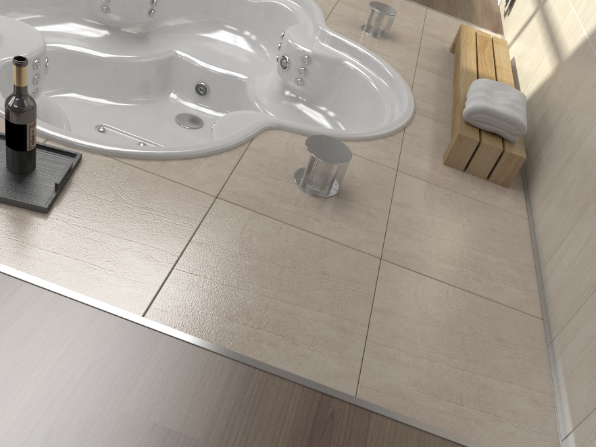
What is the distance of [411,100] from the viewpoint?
253cm

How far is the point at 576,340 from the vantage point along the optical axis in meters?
1.51

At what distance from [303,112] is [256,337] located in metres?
1.83

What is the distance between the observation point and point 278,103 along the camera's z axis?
304cm

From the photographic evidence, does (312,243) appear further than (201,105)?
No

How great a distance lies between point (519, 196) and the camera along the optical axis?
2.20 m

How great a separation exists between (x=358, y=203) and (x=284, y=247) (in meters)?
0.36

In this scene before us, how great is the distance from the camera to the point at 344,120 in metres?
2.93

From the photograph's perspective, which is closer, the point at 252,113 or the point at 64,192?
the point at 64,192

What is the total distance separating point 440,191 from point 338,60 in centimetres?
105

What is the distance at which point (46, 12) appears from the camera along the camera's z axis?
294cm

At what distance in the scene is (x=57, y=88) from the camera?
2992 mm

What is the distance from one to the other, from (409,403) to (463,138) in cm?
112

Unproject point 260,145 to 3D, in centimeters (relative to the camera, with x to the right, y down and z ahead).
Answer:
(-12, -26, 198)

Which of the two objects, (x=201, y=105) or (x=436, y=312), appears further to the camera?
(x=201, y=105)

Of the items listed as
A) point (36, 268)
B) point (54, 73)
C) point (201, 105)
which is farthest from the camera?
point (201, 105)

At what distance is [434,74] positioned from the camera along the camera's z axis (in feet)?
9.43

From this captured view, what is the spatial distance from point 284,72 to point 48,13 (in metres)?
1.19

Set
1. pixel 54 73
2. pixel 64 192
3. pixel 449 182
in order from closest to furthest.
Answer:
pixel 64 192, pixel 449 182, pixel 54 73

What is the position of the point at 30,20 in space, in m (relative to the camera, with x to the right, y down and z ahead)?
(-1.29, -0.98, 2.89)

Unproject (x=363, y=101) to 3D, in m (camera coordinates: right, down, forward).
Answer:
(0.31, -0.57, 2.80)

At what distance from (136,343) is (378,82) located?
1869 mm

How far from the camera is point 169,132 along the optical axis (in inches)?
119
